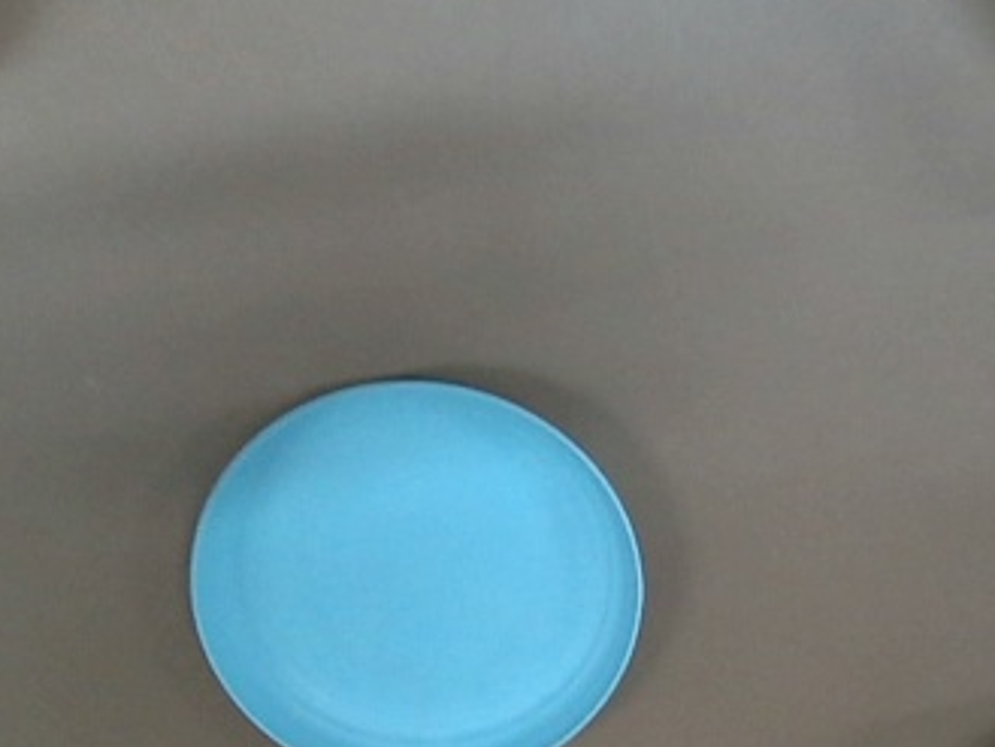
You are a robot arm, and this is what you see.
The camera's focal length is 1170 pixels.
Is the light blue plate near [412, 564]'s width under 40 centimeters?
Yes

